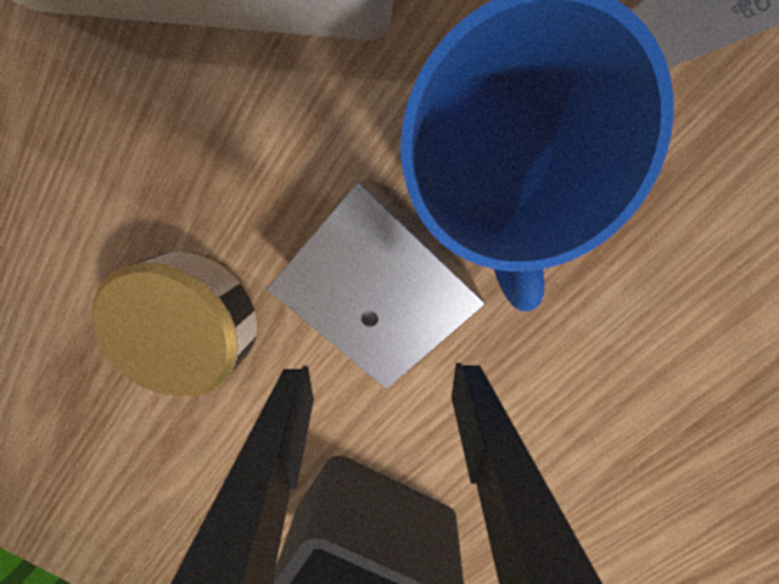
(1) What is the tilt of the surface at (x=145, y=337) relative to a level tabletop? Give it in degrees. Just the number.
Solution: 0
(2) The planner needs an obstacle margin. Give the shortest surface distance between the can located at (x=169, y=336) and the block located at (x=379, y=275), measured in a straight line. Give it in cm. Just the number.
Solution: 3.2
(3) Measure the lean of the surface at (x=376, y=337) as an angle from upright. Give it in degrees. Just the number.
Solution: 90
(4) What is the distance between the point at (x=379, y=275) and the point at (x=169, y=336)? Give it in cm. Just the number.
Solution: 12.6
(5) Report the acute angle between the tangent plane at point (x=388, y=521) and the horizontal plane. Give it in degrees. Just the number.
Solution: 90
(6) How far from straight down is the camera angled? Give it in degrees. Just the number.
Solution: 20
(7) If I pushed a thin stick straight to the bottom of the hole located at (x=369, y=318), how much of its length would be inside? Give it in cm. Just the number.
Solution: 0.7
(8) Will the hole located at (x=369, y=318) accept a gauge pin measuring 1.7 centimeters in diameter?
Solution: No.
